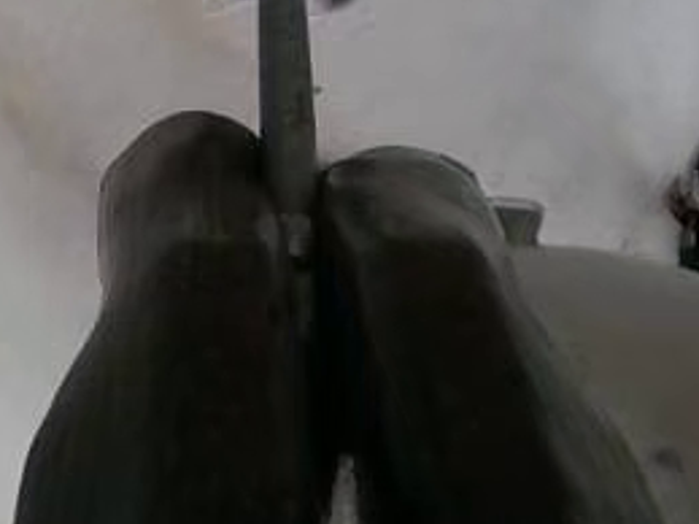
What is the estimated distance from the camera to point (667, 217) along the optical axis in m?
0.672

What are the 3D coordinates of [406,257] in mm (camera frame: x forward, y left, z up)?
(74, -4, 0)

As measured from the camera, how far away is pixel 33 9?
0.599 m

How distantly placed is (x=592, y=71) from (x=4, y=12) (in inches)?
13.39

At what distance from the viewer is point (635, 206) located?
667mm

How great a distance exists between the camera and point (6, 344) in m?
0.646

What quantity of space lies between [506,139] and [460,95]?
3.7 centimetres

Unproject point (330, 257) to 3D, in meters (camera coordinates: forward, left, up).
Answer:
(0.079, 0.001, 0.000)

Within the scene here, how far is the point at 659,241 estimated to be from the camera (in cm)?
67.4

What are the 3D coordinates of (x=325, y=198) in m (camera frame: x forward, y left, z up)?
(0.086, 0.002, 0.005)

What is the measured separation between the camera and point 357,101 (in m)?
0.632

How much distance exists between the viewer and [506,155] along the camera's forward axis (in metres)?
0.650

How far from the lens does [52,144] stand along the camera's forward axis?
24.36 inches

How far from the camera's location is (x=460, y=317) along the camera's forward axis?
0.069m
